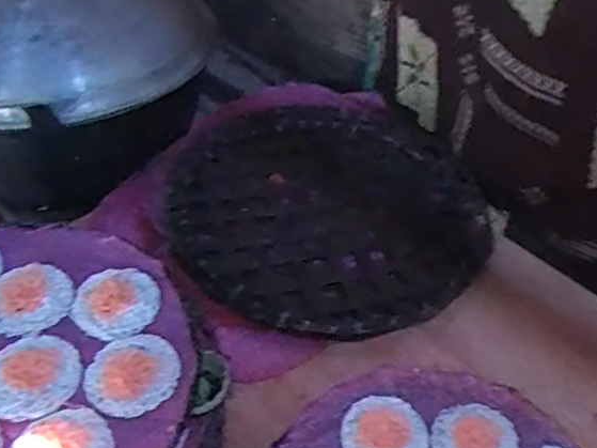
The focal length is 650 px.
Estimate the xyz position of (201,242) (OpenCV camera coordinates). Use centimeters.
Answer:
(-11.1, 2.1, 75.2)

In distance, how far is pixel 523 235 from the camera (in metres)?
0.910

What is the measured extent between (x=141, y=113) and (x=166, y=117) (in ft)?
0.166

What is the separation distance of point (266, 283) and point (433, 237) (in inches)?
9.15

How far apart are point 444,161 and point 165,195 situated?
1.312 feet

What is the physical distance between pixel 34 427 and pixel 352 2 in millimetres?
931

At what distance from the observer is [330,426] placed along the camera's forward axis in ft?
2.049

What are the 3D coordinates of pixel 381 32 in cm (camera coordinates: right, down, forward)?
(12.3, -28.1, 94.9)

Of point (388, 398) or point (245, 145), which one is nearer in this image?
point (388, 398)

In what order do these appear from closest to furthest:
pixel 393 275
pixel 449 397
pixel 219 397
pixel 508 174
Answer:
1. pixel 219 397
2. pixel 449 397
3. pixel 393 275
4. pixel 508 174

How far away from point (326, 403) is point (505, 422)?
177 millimetres

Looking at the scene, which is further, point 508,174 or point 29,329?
point 508,174

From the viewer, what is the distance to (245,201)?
2.714 ft

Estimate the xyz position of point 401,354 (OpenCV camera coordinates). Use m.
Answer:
(0.108, 0.137, 0.682)

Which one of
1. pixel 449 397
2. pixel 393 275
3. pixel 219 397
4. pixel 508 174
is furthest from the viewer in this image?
pixel 508 174

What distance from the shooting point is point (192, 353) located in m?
0.607

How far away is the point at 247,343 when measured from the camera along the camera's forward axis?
681 millimetres

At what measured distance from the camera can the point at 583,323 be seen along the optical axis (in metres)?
0.752

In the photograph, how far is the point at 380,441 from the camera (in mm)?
615

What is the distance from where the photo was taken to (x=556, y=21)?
2.306 ft

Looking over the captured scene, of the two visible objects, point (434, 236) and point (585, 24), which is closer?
point (585, 24)

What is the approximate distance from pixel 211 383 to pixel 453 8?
1.734 feet

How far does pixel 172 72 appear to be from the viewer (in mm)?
845
